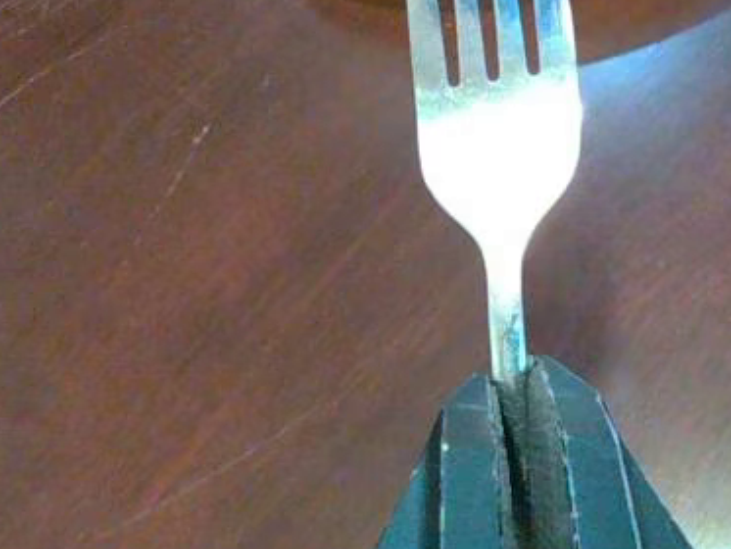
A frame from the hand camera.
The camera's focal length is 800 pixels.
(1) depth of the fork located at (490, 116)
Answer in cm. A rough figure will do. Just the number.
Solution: 12
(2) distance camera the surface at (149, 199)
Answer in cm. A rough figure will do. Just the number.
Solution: 24
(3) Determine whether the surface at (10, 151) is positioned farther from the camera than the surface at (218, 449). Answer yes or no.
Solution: yes
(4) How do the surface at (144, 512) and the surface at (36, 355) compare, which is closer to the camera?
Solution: surface at (144, 512)
